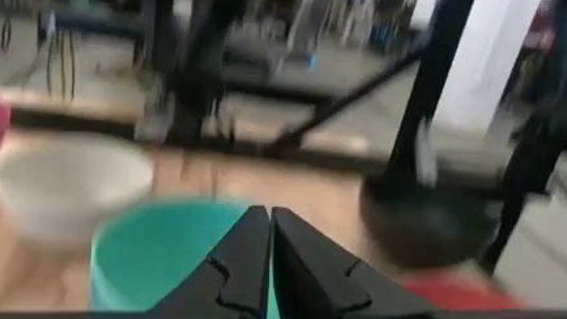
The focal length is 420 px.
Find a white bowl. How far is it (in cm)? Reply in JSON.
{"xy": [75, 178], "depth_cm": 47.1}
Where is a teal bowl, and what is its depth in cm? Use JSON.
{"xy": [156, 242], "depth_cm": 27.0}
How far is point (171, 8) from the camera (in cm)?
37.1
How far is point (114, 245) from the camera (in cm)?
24.7
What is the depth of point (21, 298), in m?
0.345
